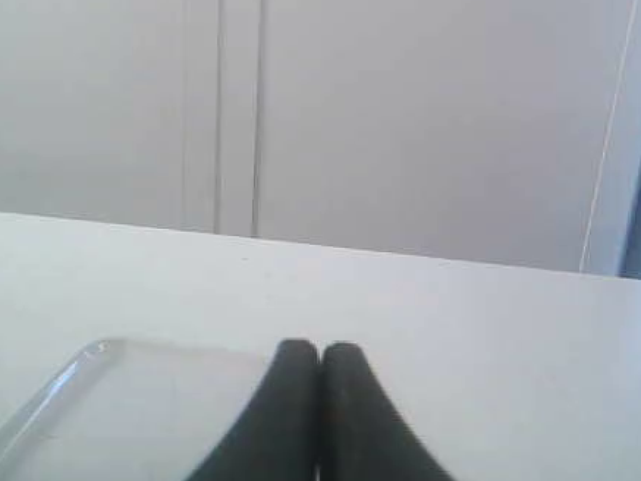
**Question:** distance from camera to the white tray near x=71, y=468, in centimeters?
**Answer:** 43.1 centimeters

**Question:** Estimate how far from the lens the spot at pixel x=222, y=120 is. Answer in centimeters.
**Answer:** 101.8 centimeters

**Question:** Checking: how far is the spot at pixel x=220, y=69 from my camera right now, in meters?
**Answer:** 0.995 meters

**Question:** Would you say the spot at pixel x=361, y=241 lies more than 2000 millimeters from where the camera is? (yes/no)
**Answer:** No

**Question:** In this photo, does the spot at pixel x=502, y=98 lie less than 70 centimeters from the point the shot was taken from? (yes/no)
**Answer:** No

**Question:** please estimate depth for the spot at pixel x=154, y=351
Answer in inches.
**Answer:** 22.0 inches

